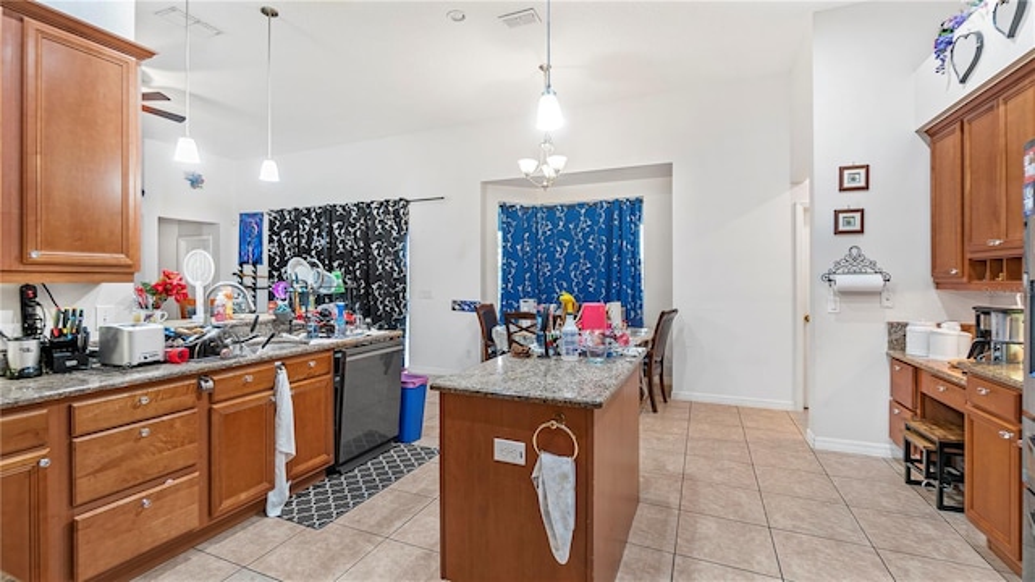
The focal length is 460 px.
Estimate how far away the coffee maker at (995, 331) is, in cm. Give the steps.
Edges: (995, 306), (995, 363)
True size ≈ 28.5 cm
Size in the image = 363 − 306 = 57 px
Distance from the camera = focal length × true size ÷ size in the image = 460 × 28.5 ÷ 57 = 230.0 cm
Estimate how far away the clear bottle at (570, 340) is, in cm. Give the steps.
Edges: (569, 314), (569, 360)
True size ≈ 22.0 cm
Size in the image = 360 − 314 = 46 px
Distance from the camera = focal length × true size ÷ size in the image = 460 × 22.0 ÷ 46 = 220.0 cm
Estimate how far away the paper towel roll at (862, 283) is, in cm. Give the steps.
Edges: (833, 283), (886, 283)
True size ≈ 36.4 cm
Size in the image = 886 − 833 = 53 px
Distance from the camera = focal length × true size ÷ size in the image = 460 × 36.4 ÷ 53 = 315.9 cm
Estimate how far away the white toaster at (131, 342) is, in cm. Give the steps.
Edges: (98, 346), (165, 344)
True size ≈ 29.9 cm
Size in the image = √((165 − 98)² + (346 − 344)²) = 67 px
Distance from the camera = focal length × true size ÷ size in the image = 460 × 29.9 ÷ 67 = 205.3 cm
